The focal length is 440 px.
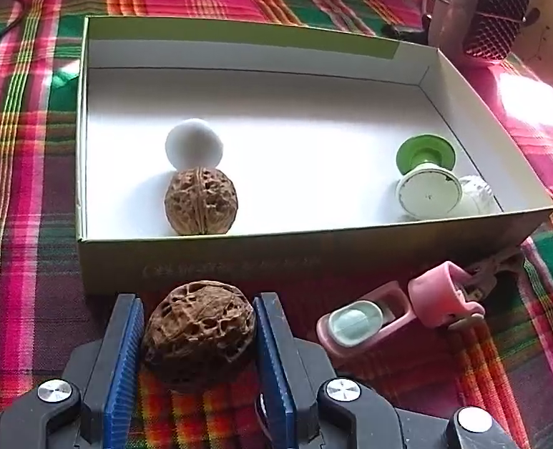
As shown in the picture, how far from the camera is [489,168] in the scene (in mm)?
259

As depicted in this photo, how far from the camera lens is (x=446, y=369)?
174mm

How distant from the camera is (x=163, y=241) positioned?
13.2cm

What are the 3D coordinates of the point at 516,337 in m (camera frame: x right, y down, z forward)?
(0.124, 0.058, 0.195)

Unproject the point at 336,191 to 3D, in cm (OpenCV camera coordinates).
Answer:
(3.0, -1.6, 21.8)

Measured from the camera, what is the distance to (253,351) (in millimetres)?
112

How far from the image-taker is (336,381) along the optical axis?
0.284 ft

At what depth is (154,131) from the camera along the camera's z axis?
207mm

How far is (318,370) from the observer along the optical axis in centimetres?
9.2

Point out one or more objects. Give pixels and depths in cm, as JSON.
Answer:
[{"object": "box", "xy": [296, 263], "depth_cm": 16.5}, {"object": "walnut", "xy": [199, 336], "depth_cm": 10.3}]

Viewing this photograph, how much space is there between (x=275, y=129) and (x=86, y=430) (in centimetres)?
18.9

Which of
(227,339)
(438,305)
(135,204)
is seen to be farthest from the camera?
(135,204)

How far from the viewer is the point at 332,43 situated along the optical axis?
0.858 feet

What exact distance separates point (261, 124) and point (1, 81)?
15.1 cm

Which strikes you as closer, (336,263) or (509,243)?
(336,263)

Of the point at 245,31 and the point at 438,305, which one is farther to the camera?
the point at 245,31

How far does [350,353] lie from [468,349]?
0.076 meters

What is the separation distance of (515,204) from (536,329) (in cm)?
7.7
